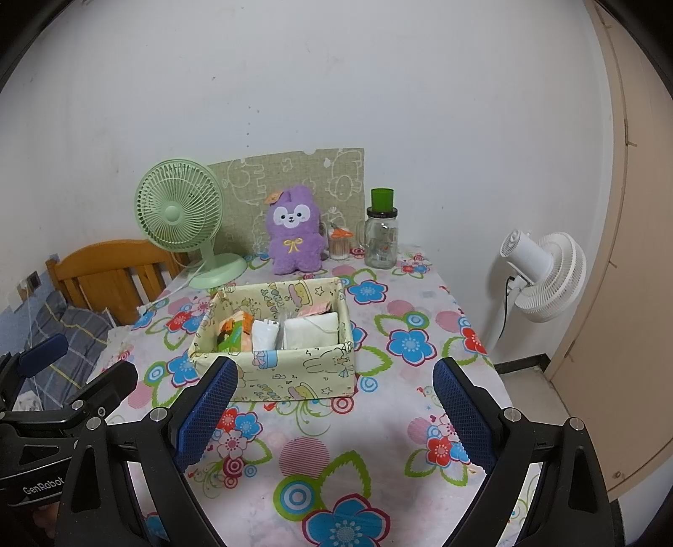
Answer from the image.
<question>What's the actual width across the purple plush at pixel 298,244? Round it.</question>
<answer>My estimate is 13 centimeters.</answer>
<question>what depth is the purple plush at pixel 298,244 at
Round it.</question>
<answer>Depth: 59 centimeters.</answer>
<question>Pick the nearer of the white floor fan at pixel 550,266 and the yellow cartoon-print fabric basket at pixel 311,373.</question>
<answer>The yellow cartoon-print fabric basket sits closer.</answer>
